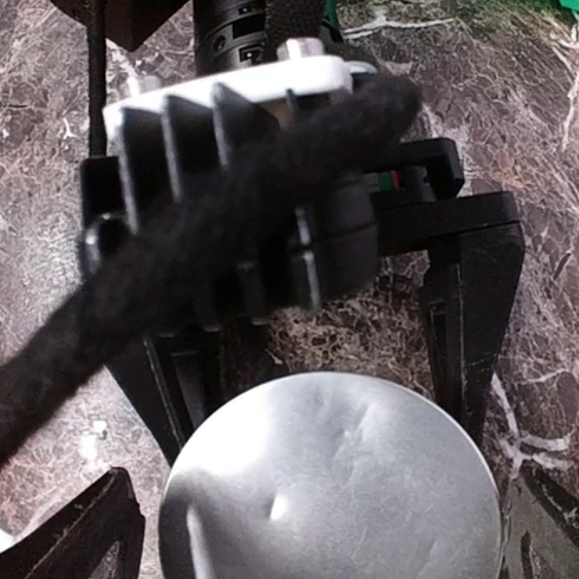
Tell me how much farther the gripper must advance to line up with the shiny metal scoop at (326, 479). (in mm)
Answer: 7
